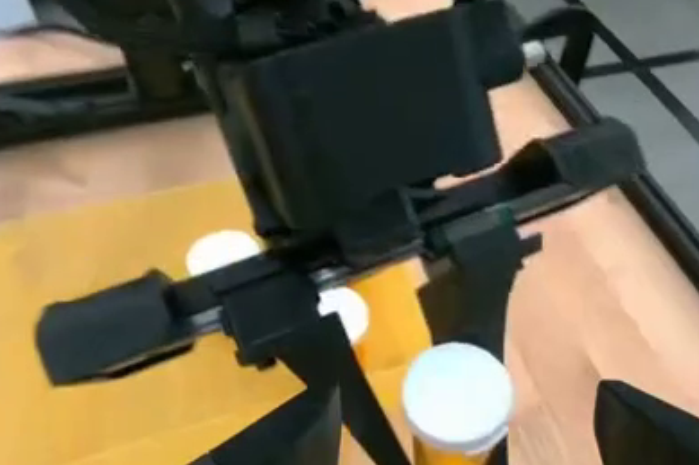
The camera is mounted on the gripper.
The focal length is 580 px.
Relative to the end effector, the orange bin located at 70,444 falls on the left.
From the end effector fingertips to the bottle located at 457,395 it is one inch.
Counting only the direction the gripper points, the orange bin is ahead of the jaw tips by eight inches.
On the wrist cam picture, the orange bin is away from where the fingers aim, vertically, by six inches down.
